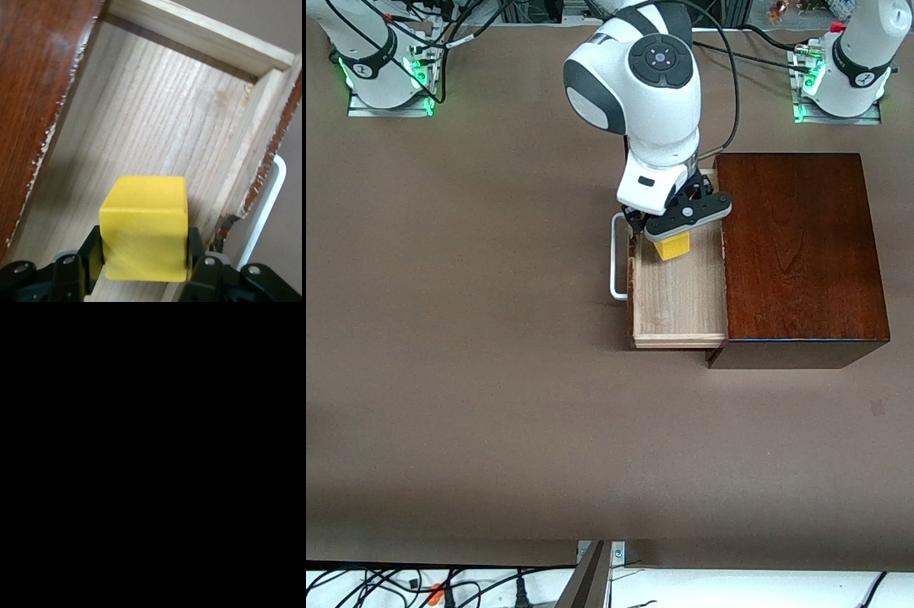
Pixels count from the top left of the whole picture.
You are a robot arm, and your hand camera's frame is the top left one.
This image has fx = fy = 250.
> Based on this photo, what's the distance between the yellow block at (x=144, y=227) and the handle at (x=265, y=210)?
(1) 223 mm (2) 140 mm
(2) 140 mm
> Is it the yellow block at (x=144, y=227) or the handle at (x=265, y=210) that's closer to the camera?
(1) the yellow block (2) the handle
(1) the yellow block
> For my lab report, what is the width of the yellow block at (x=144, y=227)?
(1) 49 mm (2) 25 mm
(1) 49 mm
